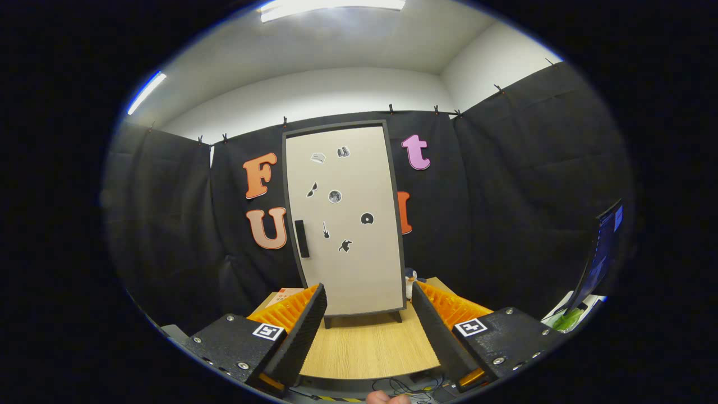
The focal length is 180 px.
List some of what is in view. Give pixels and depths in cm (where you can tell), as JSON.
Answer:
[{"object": "shoe cabinet", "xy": [345, 219], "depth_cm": 59.1}, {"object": "wooden table", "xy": [370, 348]}, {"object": "dark vertical handle", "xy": [302, 238], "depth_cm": 57.0}, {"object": "monitor", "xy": [603, 252]}]

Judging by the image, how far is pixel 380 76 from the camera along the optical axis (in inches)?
55.92

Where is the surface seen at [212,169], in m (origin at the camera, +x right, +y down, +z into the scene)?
(-1.176, -0.357, 1.029)

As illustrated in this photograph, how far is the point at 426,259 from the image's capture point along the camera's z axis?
119.0 cm

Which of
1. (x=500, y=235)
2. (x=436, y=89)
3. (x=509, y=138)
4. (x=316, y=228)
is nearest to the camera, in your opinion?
(x=316, y=228)

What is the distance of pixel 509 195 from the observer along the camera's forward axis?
875 mm

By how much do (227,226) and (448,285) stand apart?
171.8cm

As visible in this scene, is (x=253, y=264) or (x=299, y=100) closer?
(x=253, y=264)

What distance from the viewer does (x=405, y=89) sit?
4.738ft

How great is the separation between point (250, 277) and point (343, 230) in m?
1.04

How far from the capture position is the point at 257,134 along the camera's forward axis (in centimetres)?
111.0

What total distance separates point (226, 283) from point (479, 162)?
6.804ft

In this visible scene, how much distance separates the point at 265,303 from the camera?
0.86m

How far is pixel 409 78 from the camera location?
1456 millimetres

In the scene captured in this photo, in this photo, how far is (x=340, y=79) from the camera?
137.1 centimetres

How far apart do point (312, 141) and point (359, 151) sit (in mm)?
171

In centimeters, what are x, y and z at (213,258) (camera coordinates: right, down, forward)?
(-107.4, 39.9, 92.9)

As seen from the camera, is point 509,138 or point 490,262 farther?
point 490,262
